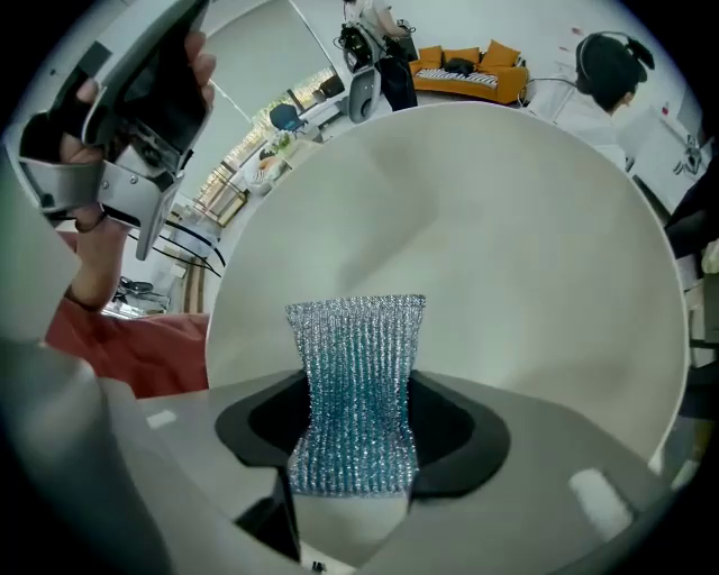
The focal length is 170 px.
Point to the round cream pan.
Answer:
(506,248)

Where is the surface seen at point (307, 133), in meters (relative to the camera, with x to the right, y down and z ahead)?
(-0.602, -1.778, 1.512)

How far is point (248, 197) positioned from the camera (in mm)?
2389

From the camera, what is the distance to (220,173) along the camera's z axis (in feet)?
6.838

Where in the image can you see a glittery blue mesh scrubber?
(357, 338)

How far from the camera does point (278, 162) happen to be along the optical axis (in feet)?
3.256

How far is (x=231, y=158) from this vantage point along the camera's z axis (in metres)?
2.064

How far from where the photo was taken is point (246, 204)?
2.344 meters

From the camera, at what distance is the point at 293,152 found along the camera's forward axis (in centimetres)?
97.8

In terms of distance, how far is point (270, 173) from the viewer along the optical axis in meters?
0.993

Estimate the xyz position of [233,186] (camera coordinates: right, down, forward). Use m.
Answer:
(-2.178, -1.730, 2.276)

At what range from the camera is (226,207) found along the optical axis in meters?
2.365
